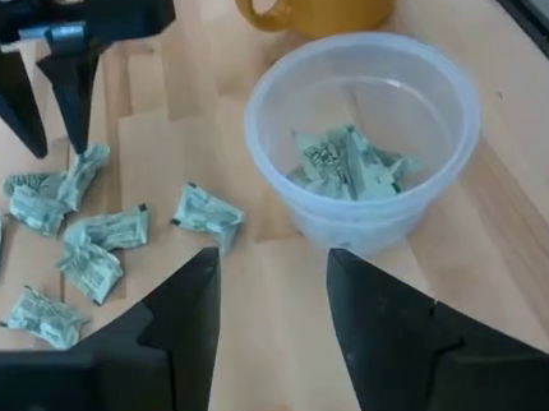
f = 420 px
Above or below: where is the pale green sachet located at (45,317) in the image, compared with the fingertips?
In the image, the pale green sachet located at (45,317) is below the fingertips.
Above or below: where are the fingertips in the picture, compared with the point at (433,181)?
In the picture, the fingertips are below the point at (433,181).
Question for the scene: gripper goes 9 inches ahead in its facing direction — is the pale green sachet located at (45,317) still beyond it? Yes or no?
No
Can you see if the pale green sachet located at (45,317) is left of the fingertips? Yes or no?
Yes
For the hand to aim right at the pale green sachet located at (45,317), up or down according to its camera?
In the picture, down.
